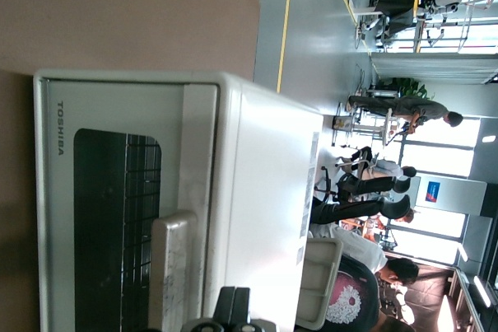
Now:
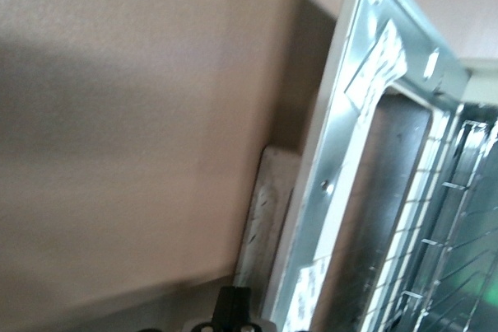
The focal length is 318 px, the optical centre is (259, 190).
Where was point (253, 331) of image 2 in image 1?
on the gripper
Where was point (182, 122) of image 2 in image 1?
out of view
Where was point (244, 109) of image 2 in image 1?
out of view
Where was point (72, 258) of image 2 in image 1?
out of view
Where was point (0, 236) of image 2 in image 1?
out of view
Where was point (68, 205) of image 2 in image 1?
out of view
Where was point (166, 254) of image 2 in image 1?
out of view
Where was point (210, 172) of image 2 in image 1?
out of view
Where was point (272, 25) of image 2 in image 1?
out of view
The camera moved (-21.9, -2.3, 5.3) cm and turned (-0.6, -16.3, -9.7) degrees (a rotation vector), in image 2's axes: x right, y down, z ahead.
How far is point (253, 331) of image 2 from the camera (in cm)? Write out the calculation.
Same point in image 1: it moves with the camera, so can't triangulate
Depth by eye ≈ 10.5 cm
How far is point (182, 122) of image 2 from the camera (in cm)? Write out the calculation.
Same point in image 1: out of view, so can't triangulate
Depth by eye ≈ 11.9 cm
